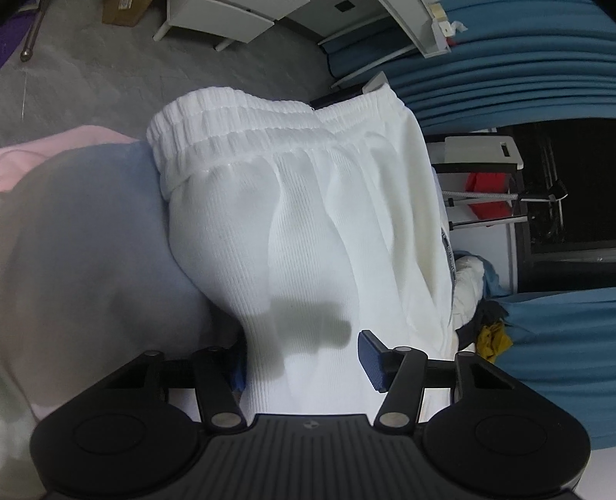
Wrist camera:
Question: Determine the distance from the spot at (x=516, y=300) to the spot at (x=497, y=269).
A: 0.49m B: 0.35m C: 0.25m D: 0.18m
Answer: C

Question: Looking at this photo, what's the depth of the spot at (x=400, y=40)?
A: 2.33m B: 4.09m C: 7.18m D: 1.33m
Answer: D

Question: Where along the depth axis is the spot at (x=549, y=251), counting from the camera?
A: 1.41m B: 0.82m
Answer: A

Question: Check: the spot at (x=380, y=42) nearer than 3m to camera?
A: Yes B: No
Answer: A

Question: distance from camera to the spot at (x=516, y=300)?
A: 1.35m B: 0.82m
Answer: A

